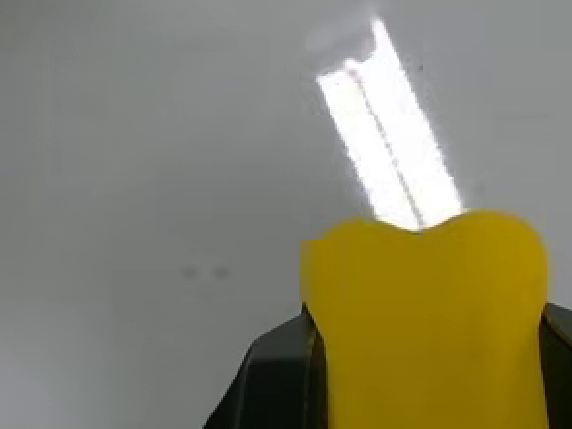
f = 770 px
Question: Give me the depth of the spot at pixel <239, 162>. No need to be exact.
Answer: 136 mm.

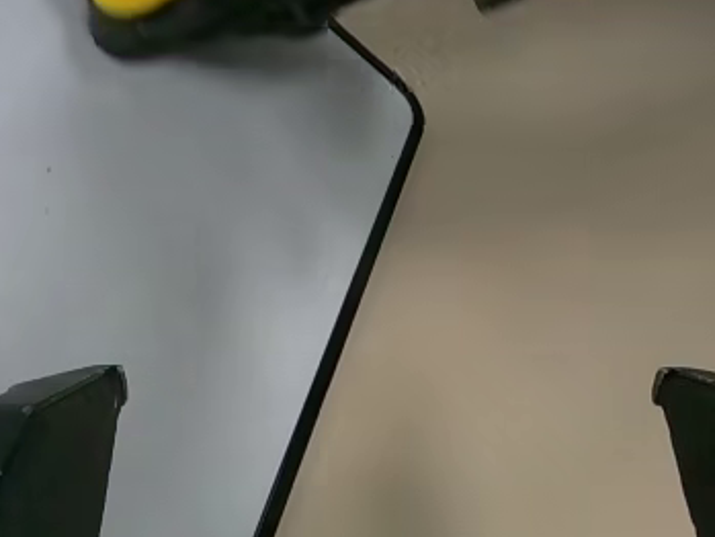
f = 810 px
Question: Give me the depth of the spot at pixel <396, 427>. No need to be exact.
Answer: 198 mm.

